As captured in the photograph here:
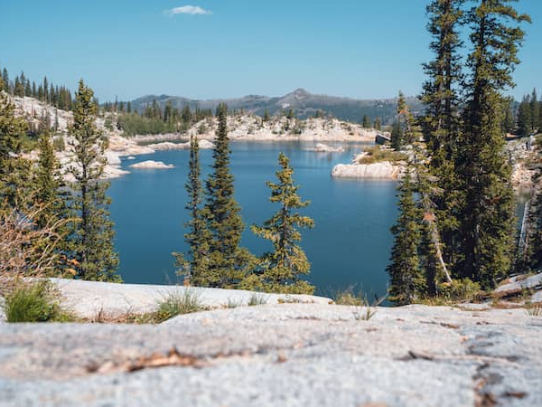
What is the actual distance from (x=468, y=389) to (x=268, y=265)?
2287cm

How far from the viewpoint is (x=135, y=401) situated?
2.40 meters

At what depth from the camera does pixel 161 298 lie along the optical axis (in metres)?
7.85

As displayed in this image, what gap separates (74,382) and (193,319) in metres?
2.73

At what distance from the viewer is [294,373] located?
2.98 meters

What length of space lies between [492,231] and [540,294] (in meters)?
10.2

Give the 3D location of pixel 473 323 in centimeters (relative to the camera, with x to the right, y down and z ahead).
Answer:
(266, 157, 576)

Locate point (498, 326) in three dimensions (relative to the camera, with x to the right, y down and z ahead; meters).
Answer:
(2.81, 1.53, 5.45)

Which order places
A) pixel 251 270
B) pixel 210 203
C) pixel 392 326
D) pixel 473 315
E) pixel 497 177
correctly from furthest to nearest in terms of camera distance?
pixel 210 203 → pixel 251 270 → pixel 497 177 → pixel 473 315 → pixel 392 326

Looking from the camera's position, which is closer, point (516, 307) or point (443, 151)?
point (516, 307)

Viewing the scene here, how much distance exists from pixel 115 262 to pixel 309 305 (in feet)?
100

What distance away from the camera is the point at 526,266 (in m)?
34.4

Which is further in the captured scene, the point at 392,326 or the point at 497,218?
the point at 497,218

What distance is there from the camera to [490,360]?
3.64 metres

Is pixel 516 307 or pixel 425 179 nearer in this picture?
pixel 516 307

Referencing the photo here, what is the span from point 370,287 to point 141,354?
3834 centimetres

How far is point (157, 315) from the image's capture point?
21.6ft

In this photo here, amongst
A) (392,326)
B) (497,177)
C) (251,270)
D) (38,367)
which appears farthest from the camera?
(251,270)

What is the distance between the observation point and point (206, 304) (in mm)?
7452

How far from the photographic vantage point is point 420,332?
4.61 meters

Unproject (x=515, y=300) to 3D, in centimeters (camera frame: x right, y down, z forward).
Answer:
(669, 266, 1208)

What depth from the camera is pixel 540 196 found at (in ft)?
111

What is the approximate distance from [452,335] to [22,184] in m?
27.7
